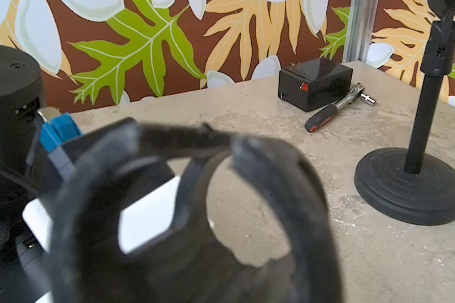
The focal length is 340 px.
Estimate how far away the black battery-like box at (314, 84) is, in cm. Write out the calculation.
Real size: about 12.3 cm
Edge pixels: (278, 95), (352, 73)
Size in the image = sqrt((352 - 278)^2 + (95 - 73)^2) = 77 px
Depth = focal length * real size / size in the image = 340 * 12.3 / 77 = 54.3 cm
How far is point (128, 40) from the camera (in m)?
0.583
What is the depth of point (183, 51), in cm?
62.9
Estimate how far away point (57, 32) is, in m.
0.537
